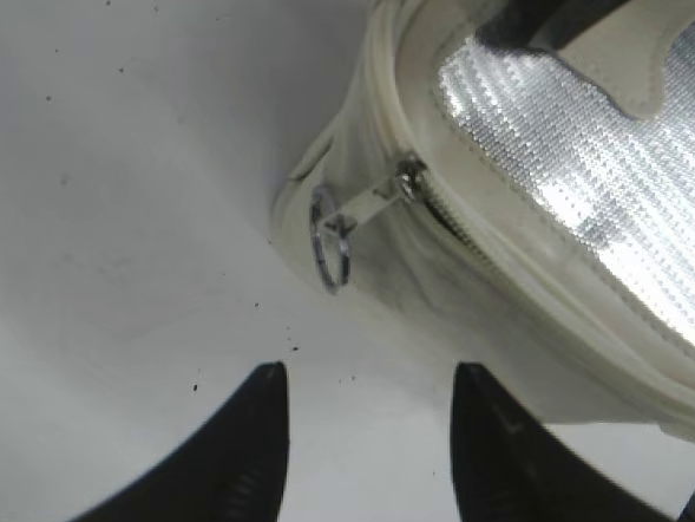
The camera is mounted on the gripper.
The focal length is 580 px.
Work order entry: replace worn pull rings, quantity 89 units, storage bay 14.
Query: Which is nearer in depth, the zipper located at (448, 217) or the point at (171, 429)?
Result: The zipper located at (448, 217)
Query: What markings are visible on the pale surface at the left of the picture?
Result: Small, scattered dark specks
Query: Camera distance of the point at (398, 50), in cm?
Result: Roughly 13.4 centimeters
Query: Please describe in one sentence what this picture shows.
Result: A cream-coloured bag with a zip and a shiny silver panel rests on a pale, speckled surface, with two dark gripper fingers visible at the bottom edge.
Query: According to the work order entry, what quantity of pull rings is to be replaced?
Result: The quantity of pull rings to be replaced is 89 units.
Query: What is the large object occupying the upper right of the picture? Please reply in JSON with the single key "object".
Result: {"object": "cream bag"}
